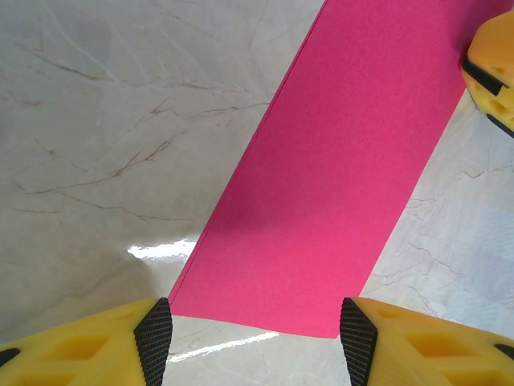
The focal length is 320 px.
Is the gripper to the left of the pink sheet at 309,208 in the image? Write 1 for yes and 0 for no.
1

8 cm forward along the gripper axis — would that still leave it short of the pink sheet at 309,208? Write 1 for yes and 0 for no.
0

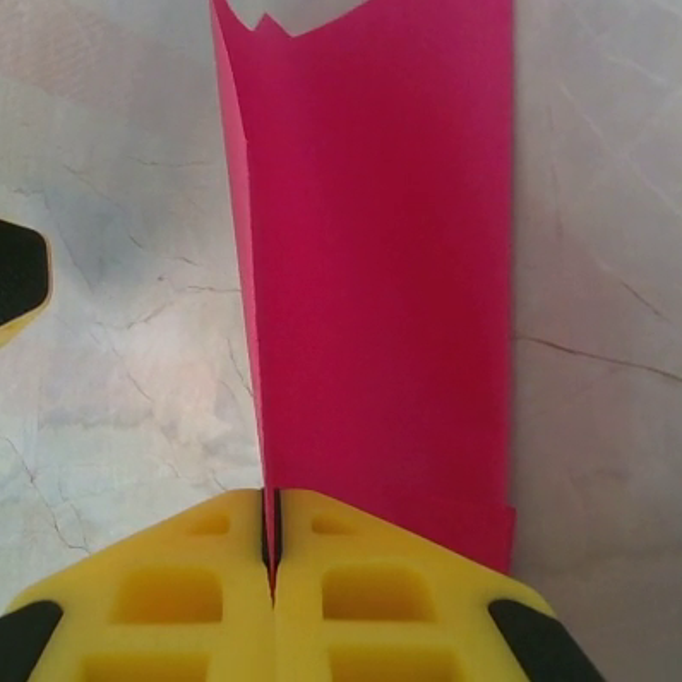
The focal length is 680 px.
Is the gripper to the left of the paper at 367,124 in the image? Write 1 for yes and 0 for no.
1

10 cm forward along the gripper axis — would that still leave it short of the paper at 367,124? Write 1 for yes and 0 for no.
0

